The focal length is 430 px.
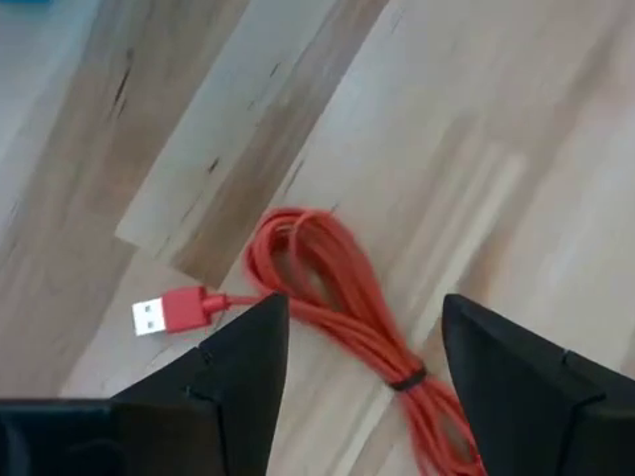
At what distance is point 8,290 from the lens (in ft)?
0.504

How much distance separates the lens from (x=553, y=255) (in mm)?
196

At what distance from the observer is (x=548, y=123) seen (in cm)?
18.8

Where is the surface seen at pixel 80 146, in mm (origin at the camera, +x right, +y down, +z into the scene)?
(-84, -33, 153)

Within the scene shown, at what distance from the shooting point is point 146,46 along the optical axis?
0.505 feet

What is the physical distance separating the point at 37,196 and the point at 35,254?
0.021 meters

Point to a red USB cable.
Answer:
[328, 283]

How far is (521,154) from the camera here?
0.187 meters

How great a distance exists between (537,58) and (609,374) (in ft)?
0.537

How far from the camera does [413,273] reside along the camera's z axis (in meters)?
0.183

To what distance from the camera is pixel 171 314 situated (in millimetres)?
157

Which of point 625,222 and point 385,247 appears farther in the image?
point 625,222

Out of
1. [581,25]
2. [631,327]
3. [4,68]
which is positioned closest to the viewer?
[4,68]

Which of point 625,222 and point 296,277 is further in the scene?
point 625,222

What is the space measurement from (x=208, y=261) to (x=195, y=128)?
0.164ft

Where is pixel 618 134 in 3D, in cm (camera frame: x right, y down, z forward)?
(14.0, -4.8, 19.6)

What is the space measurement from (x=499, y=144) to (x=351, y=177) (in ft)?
0.224

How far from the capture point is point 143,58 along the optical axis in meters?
0.154
